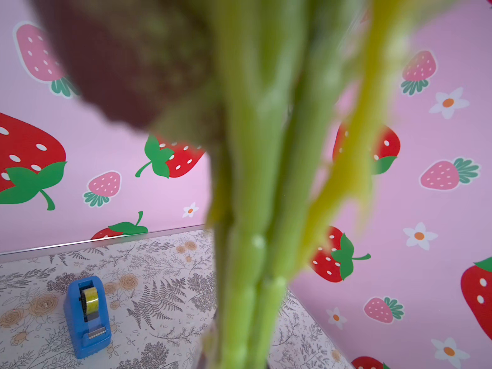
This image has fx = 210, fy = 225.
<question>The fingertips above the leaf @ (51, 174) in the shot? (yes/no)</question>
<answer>No.</answer>
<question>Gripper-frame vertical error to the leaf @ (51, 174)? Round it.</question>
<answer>Shift 5 cm down.</answer>
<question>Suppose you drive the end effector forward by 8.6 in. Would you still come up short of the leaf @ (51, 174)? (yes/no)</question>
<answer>Yes</answer>
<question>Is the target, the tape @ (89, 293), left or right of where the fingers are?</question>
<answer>Hmm, left.</answer>
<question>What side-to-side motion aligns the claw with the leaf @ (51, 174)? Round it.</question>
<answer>It comes to 33 cm left.</answer>
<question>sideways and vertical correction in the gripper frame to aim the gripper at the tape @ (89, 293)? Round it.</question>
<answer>You'd move 26 cm left and 23 cm down.</answer>
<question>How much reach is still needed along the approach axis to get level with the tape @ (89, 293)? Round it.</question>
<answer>It's 20 cm.</answer>
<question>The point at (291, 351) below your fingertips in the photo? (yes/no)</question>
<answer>Yes.</answer>
